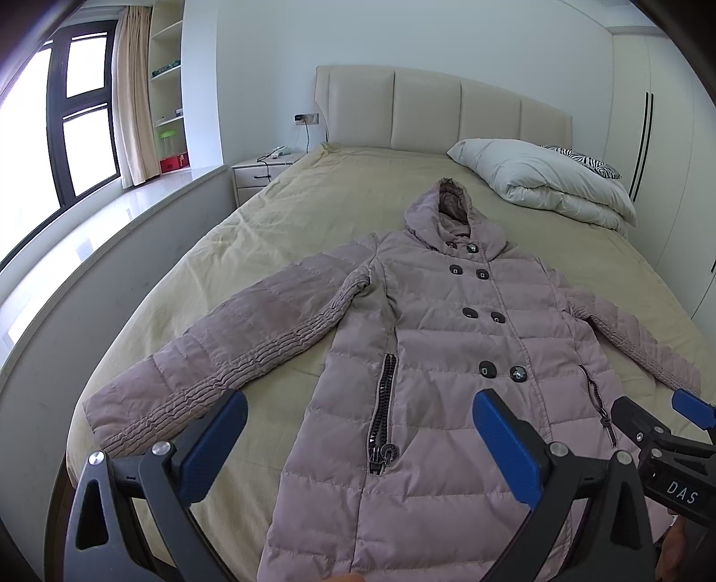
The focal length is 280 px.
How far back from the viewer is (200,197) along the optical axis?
133.7cm

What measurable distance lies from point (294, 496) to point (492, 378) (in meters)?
0.255

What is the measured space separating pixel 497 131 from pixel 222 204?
1838 mm

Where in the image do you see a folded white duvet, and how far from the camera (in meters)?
[550,178], 0.784 meters

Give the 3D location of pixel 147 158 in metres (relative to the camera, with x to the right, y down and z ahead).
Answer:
(-1.588, -1.128, 1.350)

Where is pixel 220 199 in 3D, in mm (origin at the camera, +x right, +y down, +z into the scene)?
(-907, -715, 1535)

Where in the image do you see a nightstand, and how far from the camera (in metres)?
(264,175), 1.541 metres

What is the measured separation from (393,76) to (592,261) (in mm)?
1484

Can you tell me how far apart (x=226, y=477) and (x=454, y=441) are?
0.771 ft

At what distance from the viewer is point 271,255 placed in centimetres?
52.1

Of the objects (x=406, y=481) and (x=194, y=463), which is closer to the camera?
(x=194, y=463)

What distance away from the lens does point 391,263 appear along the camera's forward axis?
1.477 ft

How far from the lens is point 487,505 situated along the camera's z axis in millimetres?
180

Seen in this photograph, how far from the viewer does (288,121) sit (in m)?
1.559

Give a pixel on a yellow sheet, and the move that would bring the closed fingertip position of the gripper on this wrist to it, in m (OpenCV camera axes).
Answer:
(286,210), offset (-0.202, -0.310, 0.583)

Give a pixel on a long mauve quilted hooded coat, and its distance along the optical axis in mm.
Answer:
(447, 323), 367 mm

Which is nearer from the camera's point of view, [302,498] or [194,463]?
[194,463]

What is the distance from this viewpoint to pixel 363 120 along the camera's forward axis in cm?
141.9

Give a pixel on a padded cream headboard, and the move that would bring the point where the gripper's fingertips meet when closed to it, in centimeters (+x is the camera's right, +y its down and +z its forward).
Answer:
[439, 107], offset (48.4, -125.1, 114.2)

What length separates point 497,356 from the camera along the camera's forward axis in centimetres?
32.4

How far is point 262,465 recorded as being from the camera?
23.1cm

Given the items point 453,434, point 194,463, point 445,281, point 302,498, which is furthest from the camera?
point 445,281
